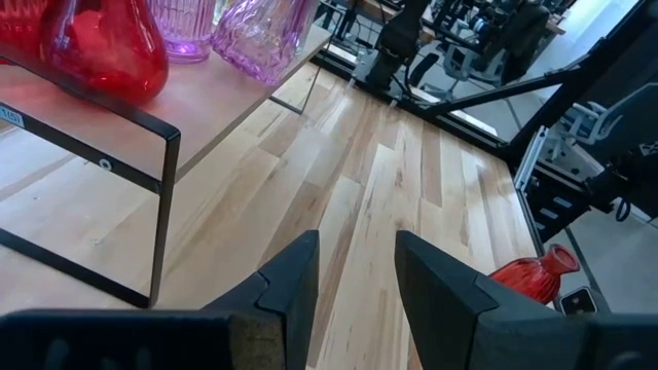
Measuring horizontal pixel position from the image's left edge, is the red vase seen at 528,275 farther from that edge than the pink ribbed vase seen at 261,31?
yes
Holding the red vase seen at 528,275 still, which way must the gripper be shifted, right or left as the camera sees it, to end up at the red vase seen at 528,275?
right
